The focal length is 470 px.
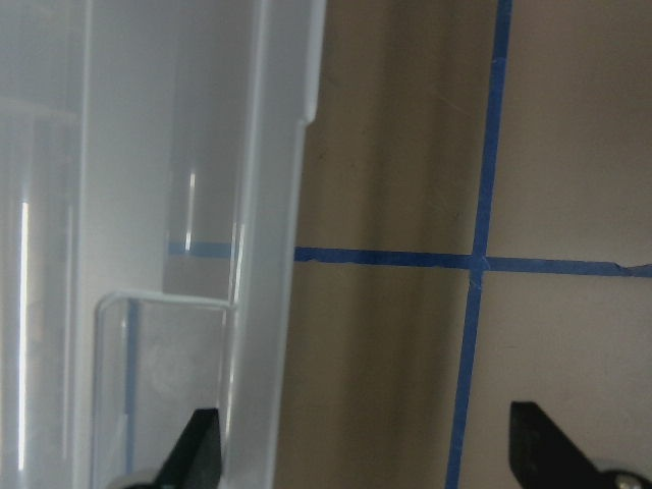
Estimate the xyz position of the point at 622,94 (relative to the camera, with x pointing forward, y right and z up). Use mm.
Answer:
(320, 199, 101)

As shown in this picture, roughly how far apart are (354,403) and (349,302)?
7.6 centimetres

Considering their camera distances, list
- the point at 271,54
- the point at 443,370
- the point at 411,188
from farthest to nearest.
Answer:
the point at 443,370
the point at 411,188
the point at 271,54

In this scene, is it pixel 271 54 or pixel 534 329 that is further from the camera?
pixel 534 329

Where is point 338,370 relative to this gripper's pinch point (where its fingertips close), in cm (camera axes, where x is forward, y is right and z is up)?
(17.5, -0.6, -3.2)

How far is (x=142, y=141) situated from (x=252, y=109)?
0.073m

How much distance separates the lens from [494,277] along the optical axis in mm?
333

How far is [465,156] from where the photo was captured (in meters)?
0.319

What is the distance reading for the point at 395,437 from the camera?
345 mm

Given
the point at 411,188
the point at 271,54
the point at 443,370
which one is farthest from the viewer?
the point at 443,370

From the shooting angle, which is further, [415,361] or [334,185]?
[415,361]

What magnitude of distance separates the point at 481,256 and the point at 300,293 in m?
0.129

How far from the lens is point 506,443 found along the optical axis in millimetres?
352

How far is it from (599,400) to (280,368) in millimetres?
240

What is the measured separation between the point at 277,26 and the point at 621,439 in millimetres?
390

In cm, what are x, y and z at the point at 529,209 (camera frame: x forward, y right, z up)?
(32.7, 13.7, 2.2)

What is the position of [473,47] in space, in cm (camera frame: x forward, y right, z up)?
(30.9, 9.3, 12.8)

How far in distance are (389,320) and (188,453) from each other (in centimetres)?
22.8

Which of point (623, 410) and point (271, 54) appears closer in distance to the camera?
point (271, 54)

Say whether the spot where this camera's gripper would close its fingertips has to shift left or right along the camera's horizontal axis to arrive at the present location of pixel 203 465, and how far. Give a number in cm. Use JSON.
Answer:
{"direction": "left", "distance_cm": 4.5}

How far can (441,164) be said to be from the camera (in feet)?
1.046

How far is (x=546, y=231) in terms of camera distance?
0.330 meters

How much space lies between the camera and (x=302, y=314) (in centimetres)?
32.7

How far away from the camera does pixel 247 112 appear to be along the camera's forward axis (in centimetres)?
30.5

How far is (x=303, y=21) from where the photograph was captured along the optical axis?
0.977 feet

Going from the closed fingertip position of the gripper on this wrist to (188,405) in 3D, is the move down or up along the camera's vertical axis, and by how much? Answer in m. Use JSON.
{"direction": "down", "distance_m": 0.049}

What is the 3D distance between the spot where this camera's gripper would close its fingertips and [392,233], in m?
0.179
